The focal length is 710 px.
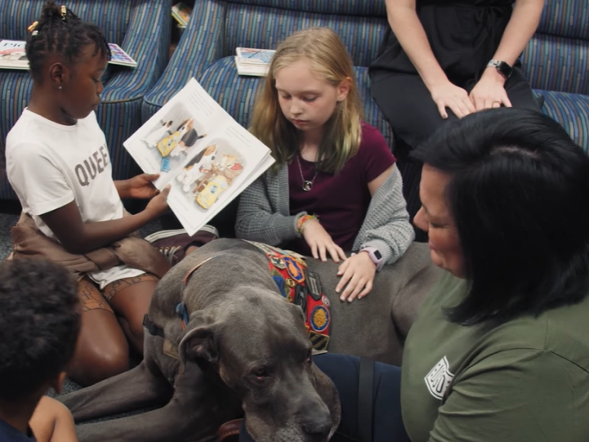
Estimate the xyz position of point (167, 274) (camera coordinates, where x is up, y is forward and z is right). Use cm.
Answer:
(-15, 192, -35)

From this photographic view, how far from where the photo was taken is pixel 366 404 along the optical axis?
157cm

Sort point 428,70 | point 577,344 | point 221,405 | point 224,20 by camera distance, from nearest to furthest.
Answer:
1. point 577,344
2. point 221,405
3. point 428,70
4. point 224,20

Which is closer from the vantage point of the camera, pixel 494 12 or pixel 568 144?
pixel 568 144

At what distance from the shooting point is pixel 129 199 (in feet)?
9.29

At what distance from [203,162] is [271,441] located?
1.04 meters

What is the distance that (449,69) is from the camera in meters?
2.69

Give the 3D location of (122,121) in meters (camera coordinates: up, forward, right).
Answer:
(0.38, 2.65, -0.65)

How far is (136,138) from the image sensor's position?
234 cm

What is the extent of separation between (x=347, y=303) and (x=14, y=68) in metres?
1.59

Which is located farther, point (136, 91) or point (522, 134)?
point (136, 91)

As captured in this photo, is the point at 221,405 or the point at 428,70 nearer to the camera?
the point at 221,405

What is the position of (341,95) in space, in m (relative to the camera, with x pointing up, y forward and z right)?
(0.38, 2.17, 0.14)

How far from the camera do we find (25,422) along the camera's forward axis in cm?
120

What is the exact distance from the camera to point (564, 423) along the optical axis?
1067 millimetres

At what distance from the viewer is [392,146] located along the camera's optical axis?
2.63 m

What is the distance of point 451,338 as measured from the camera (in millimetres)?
1296

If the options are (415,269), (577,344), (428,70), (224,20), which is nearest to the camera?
(577,344)

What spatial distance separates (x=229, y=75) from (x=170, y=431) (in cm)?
147

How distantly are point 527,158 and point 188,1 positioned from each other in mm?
2969

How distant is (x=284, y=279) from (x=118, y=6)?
6.17ft

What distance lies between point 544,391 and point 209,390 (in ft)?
3.00

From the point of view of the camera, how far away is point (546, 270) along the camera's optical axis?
1.12 metres
